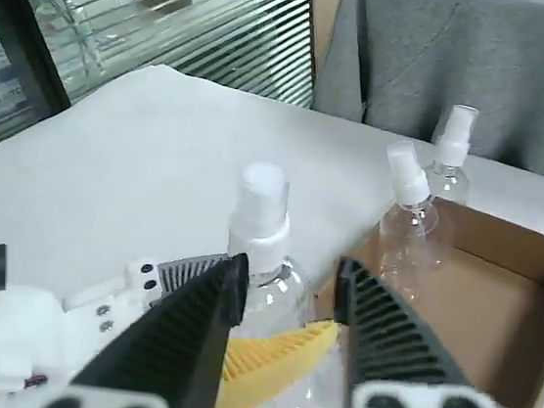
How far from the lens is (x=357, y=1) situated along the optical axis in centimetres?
48.3

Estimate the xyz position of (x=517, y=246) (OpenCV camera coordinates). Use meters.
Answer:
(0.204, 0.035, 0.366)

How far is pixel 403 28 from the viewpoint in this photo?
480 mm

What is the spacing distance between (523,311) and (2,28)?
0.689 m

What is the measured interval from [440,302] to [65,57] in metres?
0.635

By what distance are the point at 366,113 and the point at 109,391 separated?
551 mm

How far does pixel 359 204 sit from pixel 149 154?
0.273 meters

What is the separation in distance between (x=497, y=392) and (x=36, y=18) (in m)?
0.709

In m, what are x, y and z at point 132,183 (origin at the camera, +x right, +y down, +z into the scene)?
(-0.163, -0.024, 0.520)

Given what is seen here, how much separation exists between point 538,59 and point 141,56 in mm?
627

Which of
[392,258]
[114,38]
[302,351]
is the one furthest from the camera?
[114,38]

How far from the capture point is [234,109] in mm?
625

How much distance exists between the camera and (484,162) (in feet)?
1.646

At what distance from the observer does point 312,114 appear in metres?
0.602

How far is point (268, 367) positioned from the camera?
0.571ft

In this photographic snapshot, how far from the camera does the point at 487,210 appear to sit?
0.444 m

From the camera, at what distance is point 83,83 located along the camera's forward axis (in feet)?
2.343

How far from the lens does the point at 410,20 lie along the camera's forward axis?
0.468 metres

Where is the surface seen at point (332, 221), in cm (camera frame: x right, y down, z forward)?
(6.2, 1.8, 45.0)

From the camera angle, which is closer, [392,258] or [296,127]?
[392,258]

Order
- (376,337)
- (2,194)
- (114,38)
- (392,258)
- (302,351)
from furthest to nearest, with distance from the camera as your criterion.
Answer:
1. (114,38)
2. (2,194)
3. (392,258)
4. (302,351)
5. (376,337)

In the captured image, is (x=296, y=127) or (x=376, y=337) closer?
(x=376, y=337)
